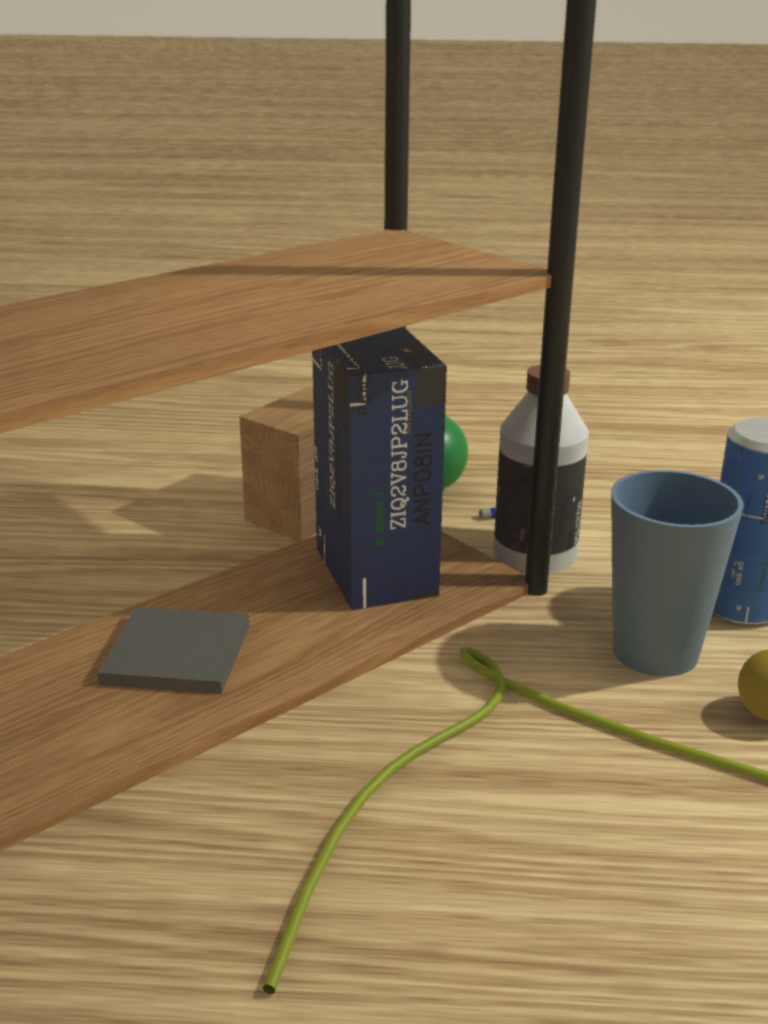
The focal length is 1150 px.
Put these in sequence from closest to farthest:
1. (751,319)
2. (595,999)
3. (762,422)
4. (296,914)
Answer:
(595,999), (296,914), (762,422), (751,319)

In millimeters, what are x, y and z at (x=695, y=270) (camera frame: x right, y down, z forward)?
(431, -334, 1589)

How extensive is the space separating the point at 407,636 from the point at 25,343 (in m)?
0.307

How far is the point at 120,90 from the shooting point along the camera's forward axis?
10.704 feet

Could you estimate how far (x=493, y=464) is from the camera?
3.318 feet

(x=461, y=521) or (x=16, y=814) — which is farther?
(x=461, y=521)

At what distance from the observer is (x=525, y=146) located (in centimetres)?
247.7

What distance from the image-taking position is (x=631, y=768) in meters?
0.647

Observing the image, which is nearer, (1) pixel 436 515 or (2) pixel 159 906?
(2) pixel 159 906

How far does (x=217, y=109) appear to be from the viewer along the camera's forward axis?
294.1 centimetres

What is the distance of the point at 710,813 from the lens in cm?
61.4

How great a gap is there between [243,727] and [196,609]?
0.431ft

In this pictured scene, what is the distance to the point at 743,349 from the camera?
129.2 centimetres

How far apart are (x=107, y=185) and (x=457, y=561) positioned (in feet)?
4.899

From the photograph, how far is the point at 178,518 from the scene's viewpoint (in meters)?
0.915

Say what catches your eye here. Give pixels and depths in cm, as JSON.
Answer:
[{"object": "cup", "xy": [667, 565], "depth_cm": 68.1}, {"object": "tile", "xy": [175, 650], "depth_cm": 71.9}]

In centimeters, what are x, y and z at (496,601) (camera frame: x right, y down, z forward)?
(7.8, 6.2, 79.4)

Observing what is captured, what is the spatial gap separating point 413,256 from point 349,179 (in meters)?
1.467
